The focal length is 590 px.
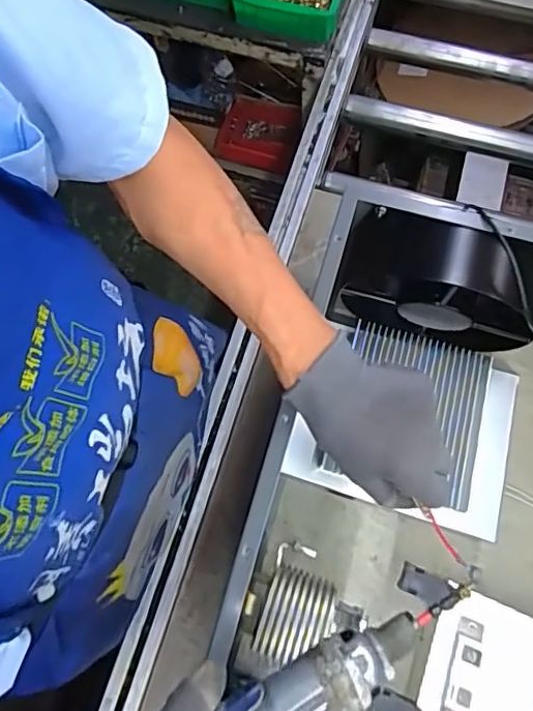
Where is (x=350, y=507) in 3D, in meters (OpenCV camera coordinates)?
(0.101, 0.164, 0.742)

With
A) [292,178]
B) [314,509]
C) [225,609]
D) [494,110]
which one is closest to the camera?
[225,609]

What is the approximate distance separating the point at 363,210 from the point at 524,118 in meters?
0.718

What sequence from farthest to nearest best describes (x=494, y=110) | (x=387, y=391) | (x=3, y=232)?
(x=494, y=110) → (x=387, y=391) → (x=3, y=232)

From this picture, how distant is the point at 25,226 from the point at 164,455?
275mm

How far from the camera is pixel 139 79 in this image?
1.184 feet

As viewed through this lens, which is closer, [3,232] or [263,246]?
[3,232]

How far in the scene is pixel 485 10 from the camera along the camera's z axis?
0.923 metres

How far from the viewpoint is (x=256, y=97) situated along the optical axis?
1.220 m

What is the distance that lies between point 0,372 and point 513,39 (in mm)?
1169

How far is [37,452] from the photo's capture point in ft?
1.068

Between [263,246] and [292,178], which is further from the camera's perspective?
[292,178]

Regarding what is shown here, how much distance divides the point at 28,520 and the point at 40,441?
39 mm

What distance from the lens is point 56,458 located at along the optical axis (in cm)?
34.3

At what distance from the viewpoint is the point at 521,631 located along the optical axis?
65.0cm

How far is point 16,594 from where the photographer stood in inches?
14.06

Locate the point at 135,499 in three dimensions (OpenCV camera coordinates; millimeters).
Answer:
(-101, 103, 499)

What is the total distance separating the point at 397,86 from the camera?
1.119 metres

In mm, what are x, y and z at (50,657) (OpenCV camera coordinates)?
(-159, 212, 502)

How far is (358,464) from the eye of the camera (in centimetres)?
44.8

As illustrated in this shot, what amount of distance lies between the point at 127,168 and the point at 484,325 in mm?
415

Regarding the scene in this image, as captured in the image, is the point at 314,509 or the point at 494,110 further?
the point at 494,110

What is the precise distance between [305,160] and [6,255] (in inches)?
26.05
